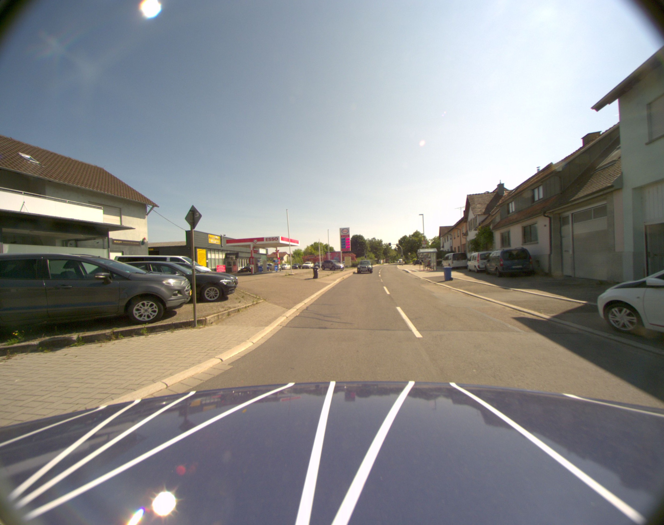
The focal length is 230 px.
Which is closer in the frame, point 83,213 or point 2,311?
point 2,311

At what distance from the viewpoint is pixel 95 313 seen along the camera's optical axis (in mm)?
4784

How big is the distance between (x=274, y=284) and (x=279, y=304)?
7.06m

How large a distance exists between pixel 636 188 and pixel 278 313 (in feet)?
44.0

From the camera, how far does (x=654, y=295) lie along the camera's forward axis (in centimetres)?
389

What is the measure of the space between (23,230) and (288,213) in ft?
58.6

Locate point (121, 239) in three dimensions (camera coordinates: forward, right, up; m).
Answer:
(17.47, -15.89, 1.94)

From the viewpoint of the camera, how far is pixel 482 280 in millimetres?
12841

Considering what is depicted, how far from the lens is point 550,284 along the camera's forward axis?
383 inches

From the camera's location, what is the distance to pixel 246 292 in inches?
485

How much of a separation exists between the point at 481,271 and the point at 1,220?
84.9ft

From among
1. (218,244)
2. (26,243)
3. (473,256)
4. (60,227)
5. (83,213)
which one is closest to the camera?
(60,227)

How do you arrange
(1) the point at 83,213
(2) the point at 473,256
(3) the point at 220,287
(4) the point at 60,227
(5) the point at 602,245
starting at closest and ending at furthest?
(3) the point at 220,287
(5) the point at 602,245
(4) the point at 60,227
(1) the point at 83,213
(2) the point at 473,256

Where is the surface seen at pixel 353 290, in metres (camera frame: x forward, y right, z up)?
(11.63, 1.01, -1.26)

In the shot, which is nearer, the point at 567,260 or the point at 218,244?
the point at 567,260

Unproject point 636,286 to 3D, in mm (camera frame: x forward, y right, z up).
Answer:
(4143, 5397, -372)

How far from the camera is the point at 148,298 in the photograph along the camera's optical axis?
204 inches

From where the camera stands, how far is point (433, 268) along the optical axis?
82.0 ft

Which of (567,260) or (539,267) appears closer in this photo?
(567,260)

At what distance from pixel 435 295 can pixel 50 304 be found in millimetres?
10759

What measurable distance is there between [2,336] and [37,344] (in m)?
0.50

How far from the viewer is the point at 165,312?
212 inches

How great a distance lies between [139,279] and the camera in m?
5.67
